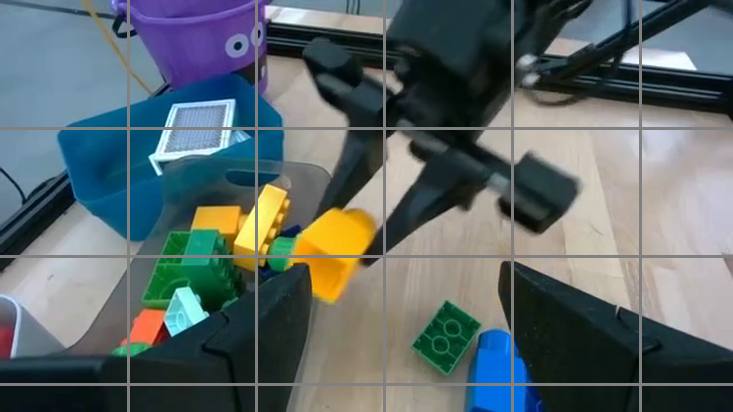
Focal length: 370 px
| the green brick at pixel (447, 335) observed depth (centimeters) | 27.2 |
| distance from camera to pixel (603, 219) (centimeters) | 36.8 |
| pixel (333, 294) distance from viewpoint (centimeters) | 20.1 |
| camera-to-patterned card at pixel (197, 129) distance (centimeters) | 36.6 |
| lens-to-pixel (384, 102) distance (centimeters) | 21.3 |
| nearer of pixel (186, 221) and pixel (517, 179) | pixel (517, 179) |
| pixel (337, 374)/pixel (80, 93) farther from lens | pixel (80, 93) |
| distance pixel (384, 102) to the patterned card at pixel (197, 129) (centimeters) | 23.6 |
